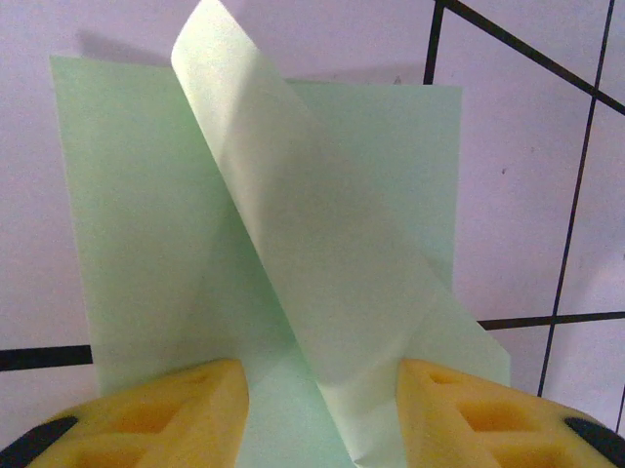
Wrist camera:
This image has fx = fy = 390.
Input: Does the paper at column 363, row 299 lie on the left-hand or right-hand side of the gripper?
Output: right
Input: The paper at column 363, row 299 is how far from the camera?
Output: ~4 inches
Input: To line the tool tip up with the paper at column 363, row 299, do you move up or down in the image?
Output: up
